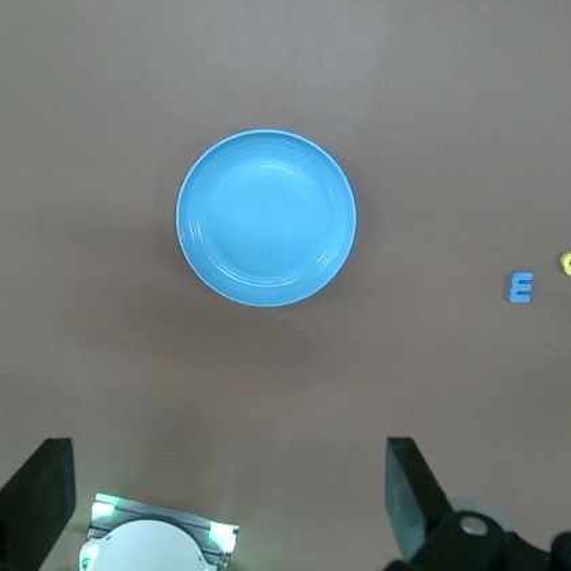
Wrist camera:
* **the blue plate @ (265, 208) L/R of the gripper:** right
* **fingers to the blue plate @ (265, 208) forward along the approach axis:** 0.44 meters
